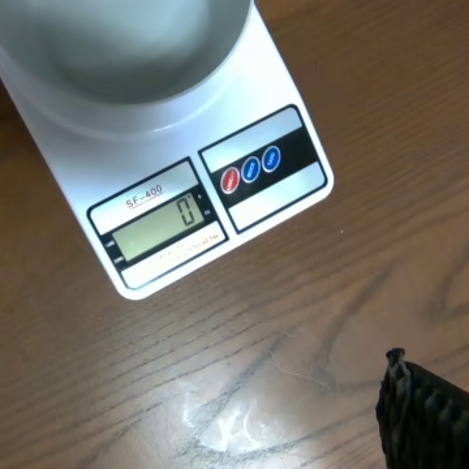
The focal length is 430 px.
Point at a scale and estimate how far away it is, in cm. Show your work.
Pixel: (188, 168)
Edge pixels: (44, 160), (271, 39)
Apparent span = √((271 − 44)² + (160 − 39)²) = 257 px
Physical span ≈ 15.1 cm
Distance from the camera = focal length × physical span ÷ apparent span = 430 × 15.1 ÷ 257 = 25.3 cm
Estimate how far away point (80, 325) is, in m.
0.259
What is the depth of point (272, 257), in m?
0.275
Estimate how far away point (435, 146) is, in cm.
29.2
